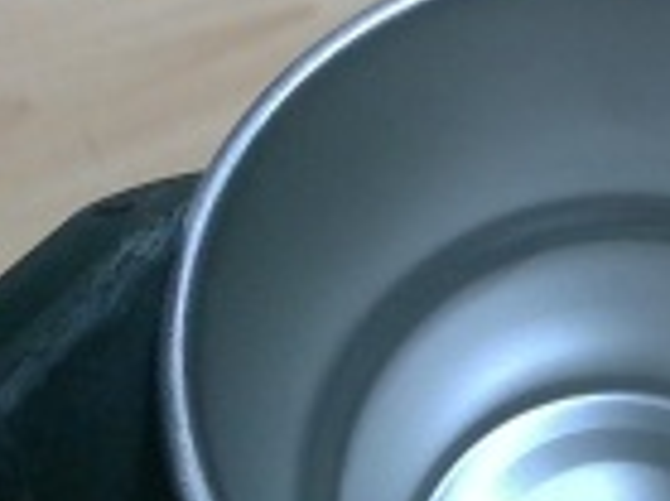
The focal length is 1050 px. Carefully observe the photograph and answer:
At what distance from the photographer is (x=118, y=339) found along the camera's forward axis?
7.8cm

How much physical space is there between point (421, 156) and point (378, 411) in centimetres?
2.6

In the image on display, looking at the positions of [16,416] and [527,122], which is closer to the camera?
[16,416]

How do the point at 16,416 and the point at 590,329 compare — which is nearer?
the point at 16,416

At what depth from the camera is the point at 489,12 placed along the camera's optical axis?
0.089 m

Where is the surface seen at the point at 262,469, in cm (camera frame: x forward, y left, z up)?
(8.8, 0.5, -1.7)

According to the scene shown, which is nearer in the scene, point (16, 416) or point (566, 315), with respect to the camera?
point (16, 416)

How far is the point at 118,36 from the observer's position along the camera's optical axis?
27.6 centimetres

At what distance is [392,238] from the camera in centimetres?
9.8

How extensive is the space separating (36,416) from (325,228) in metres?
0.031

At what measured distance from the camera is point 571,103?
0.095m

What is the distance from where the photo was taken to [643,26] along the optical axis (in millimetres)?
89

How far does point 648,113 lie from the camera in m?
0.095

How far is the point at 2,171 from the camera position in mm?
254

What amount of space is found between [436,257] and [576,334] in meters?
0.022

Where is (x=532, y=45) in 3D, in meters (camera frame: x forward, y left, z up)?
(0.091, -0.018, 0.018)

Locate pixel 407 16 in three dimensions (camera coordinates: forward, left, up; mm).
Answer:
(86, -6, 19)

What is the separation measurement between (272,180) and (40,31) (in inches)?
8.32

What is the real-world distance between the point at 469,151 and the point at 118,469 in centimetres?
4.1

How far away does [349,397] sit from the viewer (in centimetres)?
10.1
